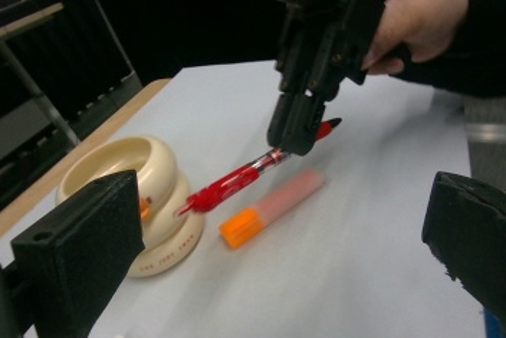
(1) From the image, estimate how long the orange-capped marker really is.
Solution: It comes to about 11.5 cm.
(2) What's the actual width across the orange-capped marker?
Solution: Approximately 2.3 cm.
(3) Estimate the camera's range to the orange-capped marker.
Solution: Estimated at 29.3 cm.
